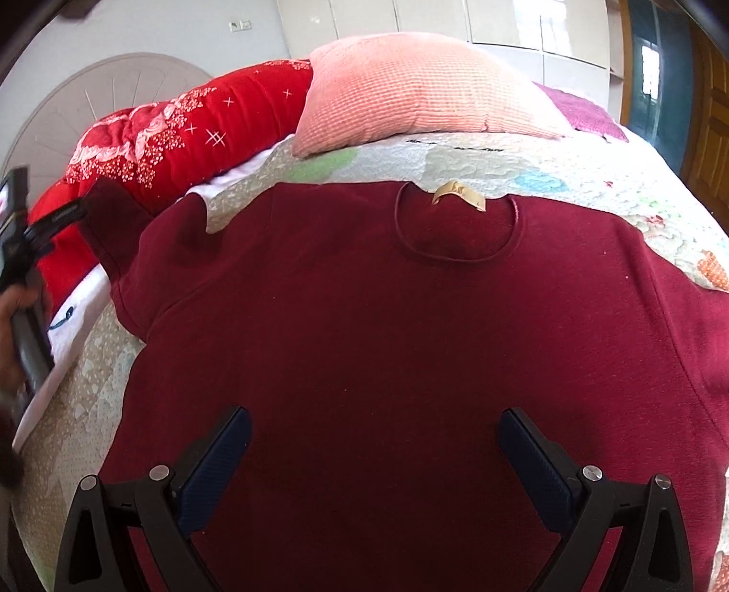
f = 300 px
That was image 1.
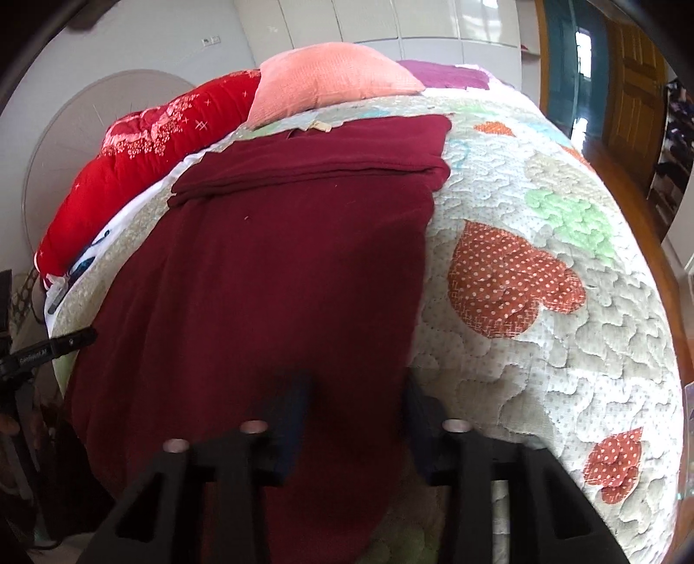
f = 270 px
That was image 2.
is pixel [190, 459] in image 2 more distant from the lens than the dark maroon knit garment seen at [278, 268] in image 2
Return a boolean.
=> False
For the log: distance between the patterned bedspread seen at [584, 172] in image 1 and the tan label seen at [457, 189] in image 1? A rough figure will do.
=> Roughly 20 cm.
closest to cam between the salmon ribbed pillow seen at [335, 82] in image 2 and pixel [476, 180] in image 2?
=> Pixel [476, 180] in image 2 is nearer the lens.
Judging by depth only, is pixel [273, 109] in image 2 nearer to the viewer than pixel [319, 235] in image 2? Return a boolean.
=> False
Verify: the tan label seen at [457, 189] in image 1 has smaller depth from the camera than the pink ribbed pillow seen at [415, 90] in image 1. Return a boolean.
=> True
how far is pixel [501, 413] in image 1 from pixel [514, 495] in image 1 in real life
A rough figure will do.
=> About 4 cm, straight-line.
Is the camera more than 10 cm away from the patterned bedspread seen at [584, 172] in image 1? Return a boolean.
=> True
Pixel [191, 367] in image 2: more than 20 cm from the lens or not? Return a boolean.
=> False
